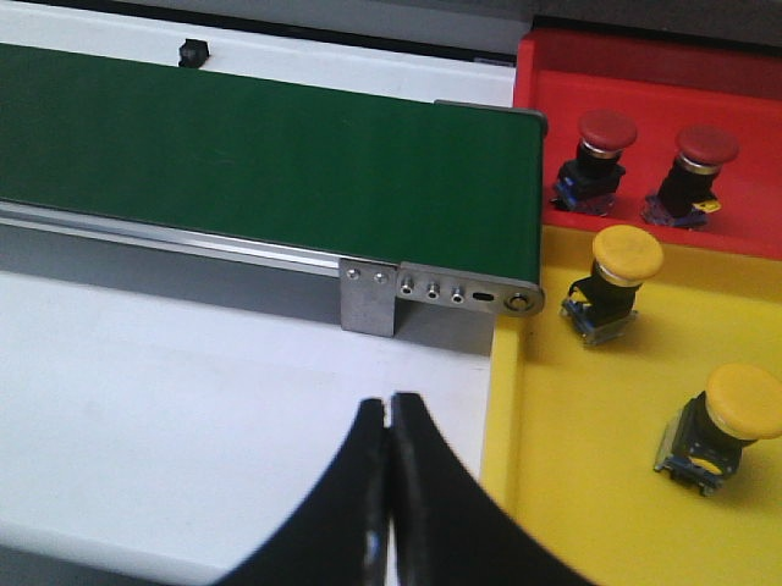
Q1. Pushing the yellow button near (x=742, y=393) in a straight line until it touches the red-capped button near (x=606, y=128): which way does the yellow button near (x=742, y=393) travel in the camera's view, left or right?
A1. left

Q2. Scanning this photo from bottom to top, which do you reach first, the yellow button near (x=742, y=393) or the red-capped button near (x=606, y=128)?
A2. the yellow button

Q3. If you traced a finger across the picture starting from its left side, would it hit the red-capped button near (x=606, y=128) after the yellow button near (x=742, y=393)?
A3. no

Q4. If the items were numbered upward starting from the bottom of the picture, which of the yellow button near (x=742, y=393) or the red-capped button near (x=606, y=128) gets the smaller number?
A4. the yellow button

